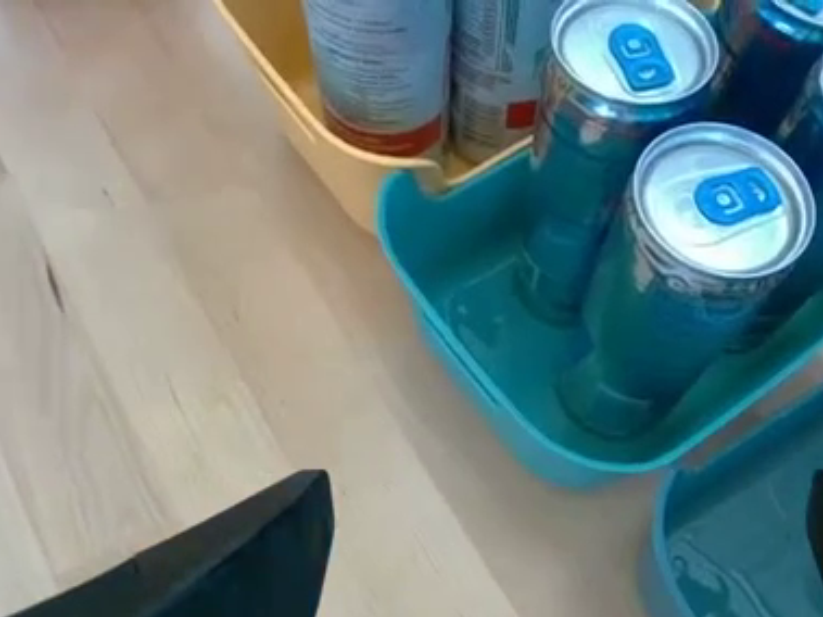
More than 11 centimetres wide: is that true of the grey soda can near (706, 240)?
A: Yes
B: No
B: No
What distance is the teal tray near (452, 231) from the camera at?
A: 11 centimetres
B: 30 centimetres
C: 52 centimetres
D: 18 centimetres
B: 30 centimetres
